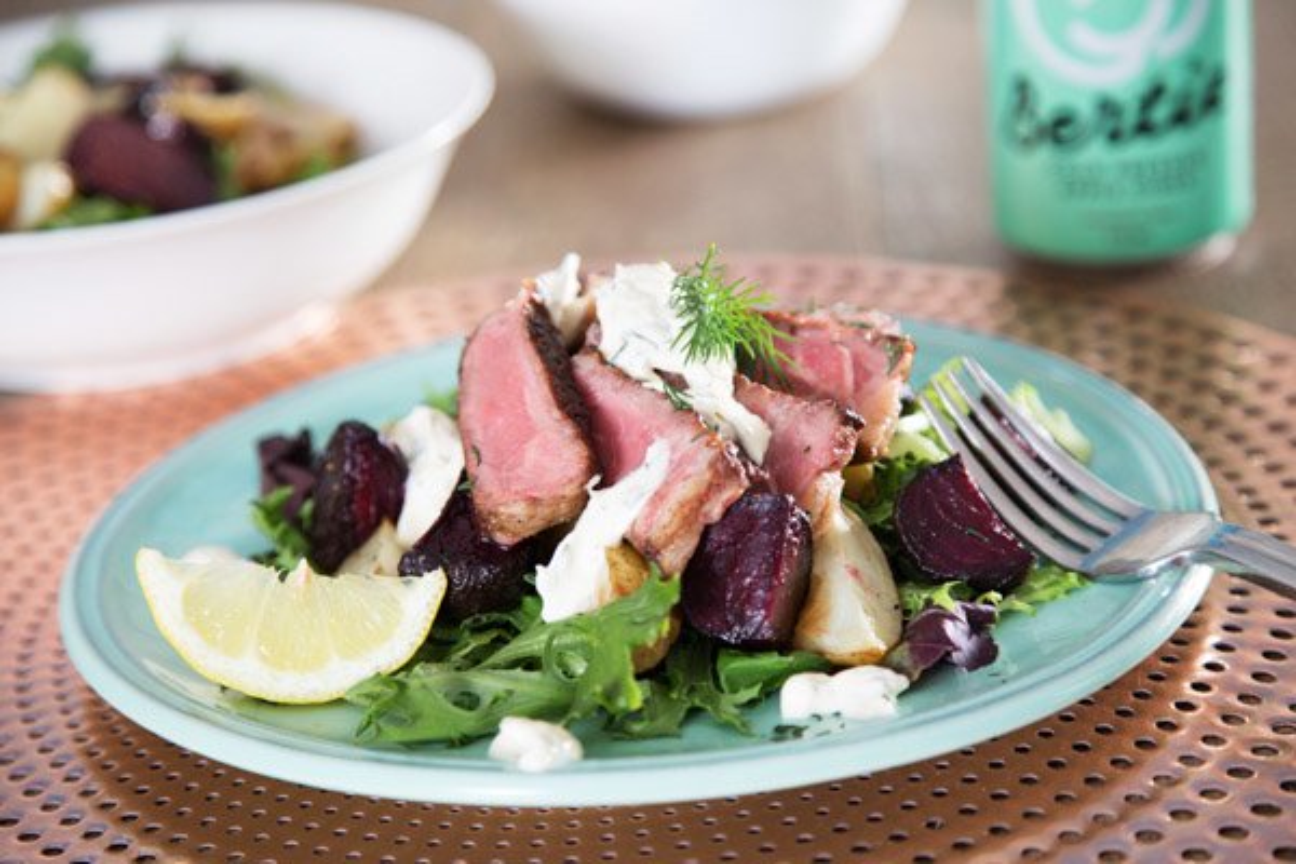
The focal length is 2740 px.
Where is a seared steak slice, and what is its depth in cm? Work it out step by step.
Position in the image: (523, 424)
Endpoints: (515, 299), (532, 534)
Apparent span = √((532 − 515)² + (534 − 299)²) = 236 px
Real span ≈ 5.4 cm
Depth = focal length × real span ÷ apparent span = 2740 × 5.4 ÷ 236 = 62.7 cm
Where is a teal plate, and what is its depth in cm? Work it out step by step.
Position in the image: (605, 772)
Endpoints: (61, 625), (1202, 590)
Apparent span = √((1202 − 61)² + (625 − 590)²) = 1142 px
Real span ≈ 24.1 cm
Depth = focal length × real span ÷ apparent span = 2740 × 24.1 ÷ 1142 = 57.8 cm
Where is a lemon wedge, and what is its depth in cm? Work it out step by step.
Position in the image: (286, 623)
Endpoints: (150, 610), (426, 636)
Apparent span = √((426 − 150)² + (636 − 610)²) = 277 px
Real span ≈ 6.1 cm
Depth = focal length × real span ÷ apparent span = 2740 × 6.1 ÷ 277 = 60.3 cm
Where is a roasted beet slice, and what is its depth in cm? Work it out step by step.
Position in the image: (750, 573)
Endpoints: (724, 642), (780, 495)
Apparent span = √((780 − 724)² + (642 − 495)²) = 157 px
Real span ≈ 3.3 cm
Depth = focal length × real span ÷ apparent span = 2740 × 3.3 ÷ 157 = 57.6 cm
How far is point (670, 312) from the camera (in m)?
0.628
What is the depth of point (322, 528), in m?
0.656
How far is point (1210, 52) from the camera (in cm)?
81.1
